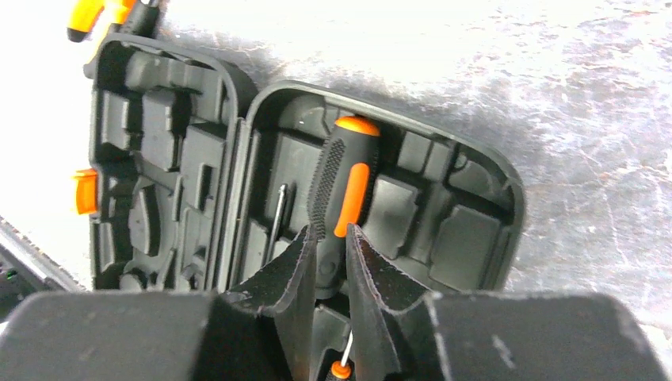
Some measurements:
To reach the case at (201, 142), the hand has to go left.
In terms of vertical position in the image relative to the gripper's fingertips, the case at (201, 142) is further up.
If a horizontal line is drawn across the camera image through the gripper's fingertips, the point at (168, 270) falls below it.
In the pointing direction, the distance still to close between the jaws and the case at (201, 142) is 0.078 meters.
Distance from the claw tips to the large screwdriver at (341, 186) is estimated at 0.027 meters.
